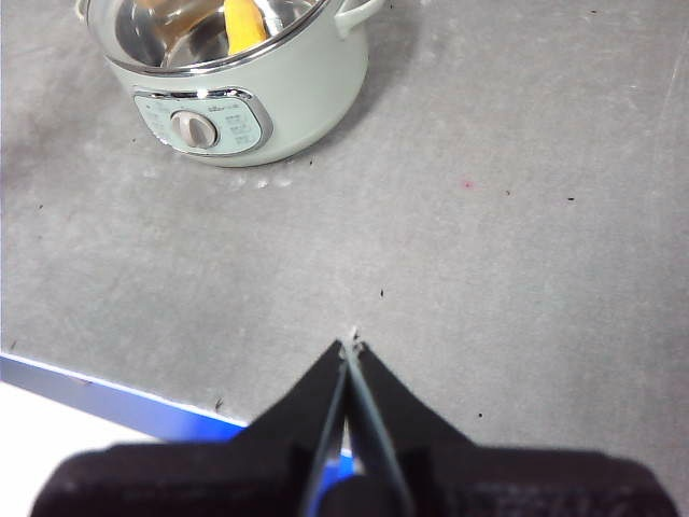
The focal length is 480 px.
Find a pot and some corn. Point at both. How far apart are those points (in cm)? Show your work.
Pot: pixel (233, 81), depth ≈ 38.5 cm
Corn: pixel (247, 22), depth ≈ 48.6 cm
Difference in the image plane ≈ 9.6 cm
Depth difference = 48.6 - 38.5 = 10.1 cm
Distance = sqrt(difference in the image plane^2 + depth difference^2) = sqrt(9.6^2 + 10.1^2) = 13.9 cm
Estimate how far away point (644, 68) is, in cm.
47.1
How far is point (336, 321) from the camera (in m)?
0.409
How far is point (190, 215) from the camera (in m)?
0.486
